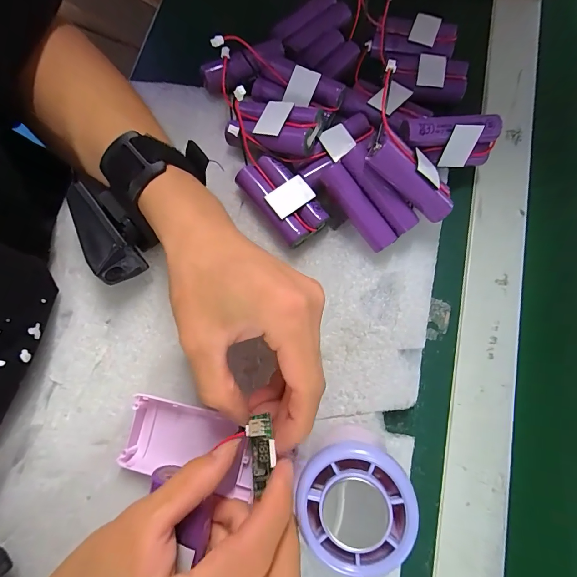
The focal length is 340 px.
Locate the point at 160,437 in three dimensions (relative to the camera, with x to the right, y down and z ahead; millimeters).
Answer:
(-80, 94, 216)

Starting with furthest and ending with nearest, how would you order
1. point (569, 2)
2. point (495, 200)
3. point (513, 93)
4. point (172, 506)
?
point (569, 2) > point (513, 93) > point (495, 200) > point (172, 506)

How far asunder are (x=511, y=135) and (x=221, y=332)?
283 mm

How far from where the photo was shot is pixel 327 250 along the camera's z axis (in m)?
0.250

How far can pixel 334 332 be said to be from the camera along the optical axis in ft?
0.770

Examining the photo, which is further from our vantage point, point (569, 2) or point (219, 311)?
point (569, 2)

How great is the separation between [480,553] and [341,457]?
128 millimetres

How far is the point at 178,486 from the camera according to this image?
0.165 m

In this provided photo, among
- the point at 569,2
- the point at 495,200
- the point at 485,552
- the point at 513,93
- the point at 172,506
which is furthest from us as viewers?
the point at 569,2

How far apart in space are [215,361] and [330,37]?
28.3cm

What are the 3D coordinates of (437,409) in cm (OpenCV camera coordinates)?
(10.0, 8.1, 23.1)

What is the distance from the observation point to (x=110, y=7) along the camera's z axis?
535 mm

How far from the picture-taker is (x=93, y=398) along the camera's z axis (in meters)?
0.225

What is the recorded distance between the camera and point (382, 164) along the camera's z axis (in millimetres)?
216

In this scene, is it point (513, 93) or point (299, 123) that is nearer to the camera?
point (299, 123)

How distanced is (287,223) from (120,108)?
129mm

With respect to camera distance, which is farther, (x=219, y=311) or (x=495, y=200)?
(x=495, y=200)

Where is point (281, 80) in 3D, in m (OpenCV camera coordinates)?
(-0.005, -0.158, 0.261)

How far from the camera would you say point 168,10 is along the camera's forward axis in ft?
1.185

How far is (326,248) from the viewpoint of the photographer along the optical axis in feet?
0.821

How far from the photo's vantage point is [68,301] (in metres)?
0.236

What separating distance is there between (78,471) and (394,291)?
0.776 ft

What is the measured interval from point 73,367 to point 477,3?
0.460 m
